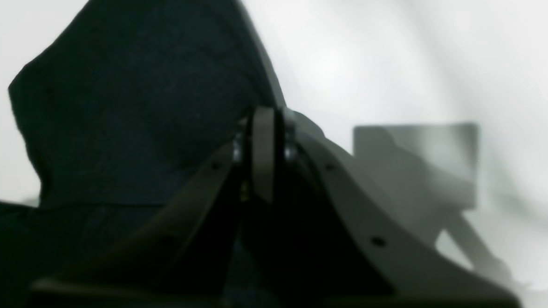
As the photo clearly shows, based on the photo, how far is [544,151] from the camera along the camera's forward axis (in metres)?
0.090

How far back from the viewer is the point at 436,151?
104 mm

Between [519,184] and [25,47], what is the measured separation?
0.299 meters

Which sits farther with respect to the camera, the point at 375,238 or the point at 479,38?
the point at 479,38

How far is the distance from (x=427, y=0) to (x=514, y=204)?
0.277 feet

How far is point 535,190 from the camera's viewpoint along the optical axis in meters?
0.094

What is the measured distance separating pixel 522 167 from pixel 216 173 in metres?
0.110

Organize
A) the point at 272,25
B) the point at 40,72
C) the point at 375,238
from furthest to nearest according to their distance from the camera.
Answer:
1. the point at 40,72
2. the point at 272,25
3. the point at 375,238

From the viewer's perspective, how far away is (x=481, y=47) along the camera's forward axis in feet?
0.299

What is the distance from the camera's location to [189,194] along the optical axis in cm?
7.3

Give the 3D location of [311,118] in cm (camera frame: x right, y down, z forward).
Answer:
(1.7, -1.7, 11.8)

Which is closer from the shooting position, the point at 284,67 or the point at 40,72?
the point at 284,67

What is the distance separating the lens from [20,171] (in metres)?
0.205

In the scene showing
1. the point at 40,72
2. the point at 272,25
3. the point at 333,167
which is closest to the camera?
the point at 333,167

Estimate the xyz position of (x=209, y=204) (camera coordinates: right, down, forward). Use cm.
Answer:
(-1.7, 1.3, 6.9)

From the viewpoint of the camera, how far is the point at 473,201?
10.2 centimetres

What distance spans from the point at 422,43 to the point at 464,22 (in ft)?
0.048

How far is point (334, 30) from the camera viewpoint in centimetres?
10.8

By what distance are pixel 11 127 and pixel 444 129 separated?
0.299 metres

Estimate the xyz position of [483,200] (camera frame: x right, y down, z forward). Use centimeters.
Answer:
(8.3, 1.8, 10.1)

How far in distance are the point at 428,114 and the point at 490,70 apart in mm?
24

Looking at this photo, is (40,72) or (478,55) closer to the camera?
(478,55)

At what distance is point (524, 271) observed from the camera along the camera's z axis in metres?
0.099
